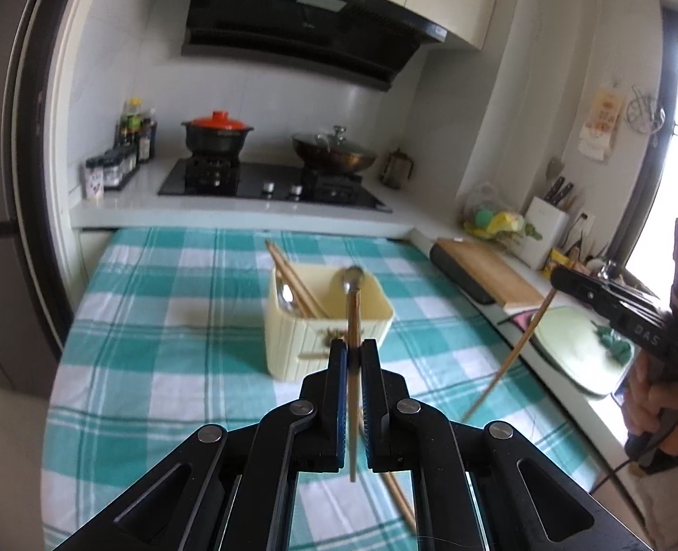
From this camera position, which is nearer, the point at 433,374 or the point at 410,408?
the point at 410,408

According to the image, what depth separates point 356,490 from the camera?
0.291 metres

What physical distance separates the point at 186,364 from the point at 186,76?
1.110 meters

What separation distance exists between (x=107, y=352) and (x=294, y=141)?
87.0cm

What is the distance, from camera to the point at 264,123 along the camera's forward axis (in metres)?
1.115

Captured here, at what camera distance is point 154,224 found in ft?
2.122

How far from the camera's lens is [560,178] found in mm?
815

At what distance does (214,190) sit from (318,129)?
62.9cm

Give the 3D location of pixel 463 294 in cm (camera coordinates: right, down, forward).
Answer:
(33.7, 5.3, 76.2)

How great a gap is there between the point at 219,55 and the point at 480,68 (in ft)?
3.346

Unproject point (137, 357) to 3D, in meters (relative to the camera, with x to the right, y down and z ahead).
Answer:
(-0.302, 0.122, 0.359)

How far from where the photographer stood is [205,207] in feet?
2.302

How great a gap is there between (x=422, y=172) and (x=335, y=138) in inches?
17.40

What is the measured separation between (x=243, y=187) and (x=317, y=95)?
59.2 cm

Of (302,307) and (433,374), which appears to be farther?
(433,374)

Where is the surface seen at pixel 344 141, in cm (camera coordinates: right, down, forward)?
(1.5, -48.4, 100.6)

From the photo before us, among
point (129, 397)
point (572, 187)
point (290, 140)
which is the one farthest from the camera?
point (290, 140)

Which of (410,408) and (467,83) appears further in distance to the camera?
(467,83)

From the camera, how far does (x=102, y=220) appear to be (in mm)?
580

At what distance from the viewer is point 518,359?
57.0 cm

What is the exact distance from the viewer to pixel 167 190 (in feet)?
2.374

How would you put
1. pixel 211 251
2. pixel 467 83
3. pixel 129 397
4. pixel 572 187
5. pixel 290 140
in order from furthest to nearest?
1. pixel 290 140
2. pixel 467 83
3. pixel 572 187
4. pixel 211 251
5. pixel 129 397

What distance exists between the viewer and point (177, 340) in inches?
16.32
